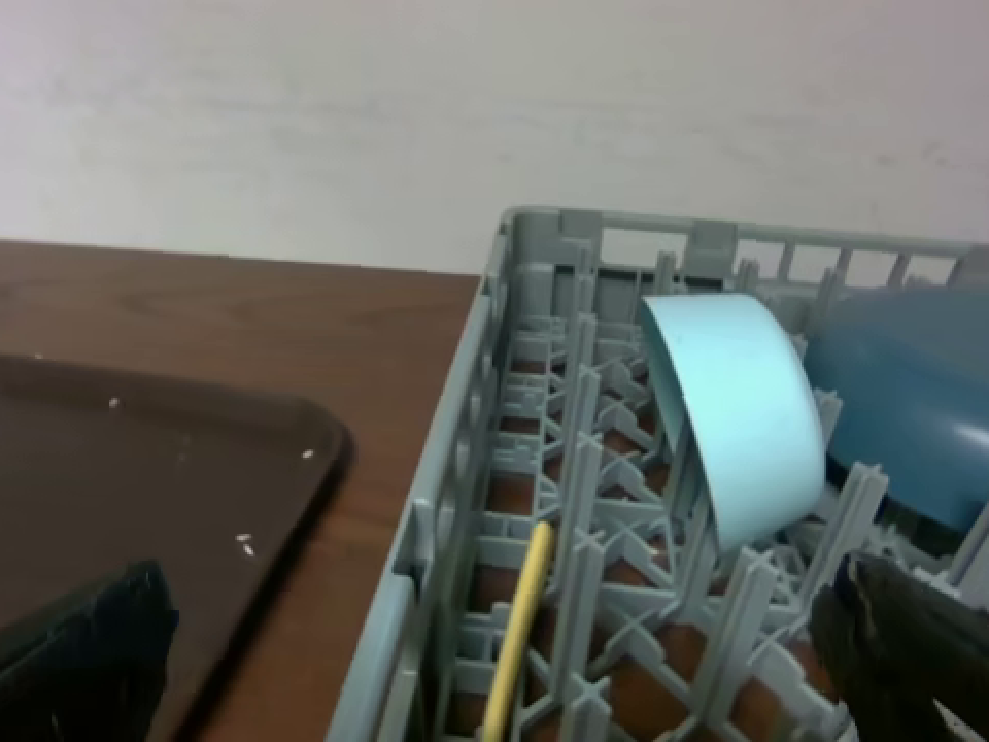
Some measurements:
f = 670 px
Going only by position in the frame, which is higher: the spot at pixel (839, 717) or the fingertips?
the fingertips
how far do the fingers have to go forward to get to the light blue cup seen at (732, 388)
14.9 cm
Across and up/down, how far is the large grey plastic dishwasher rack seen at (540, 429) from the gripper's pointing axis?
right 3.0 cm / down 12.4 cm
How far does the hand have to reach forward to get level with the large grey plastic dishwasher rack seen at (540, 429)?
26.9 cm
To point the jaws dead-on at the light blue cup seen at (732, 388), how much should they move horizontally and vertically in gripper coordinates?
right 9.0 cm / down 3.8 cm
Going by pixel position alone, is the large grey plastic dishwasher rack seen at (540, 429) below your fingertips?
no
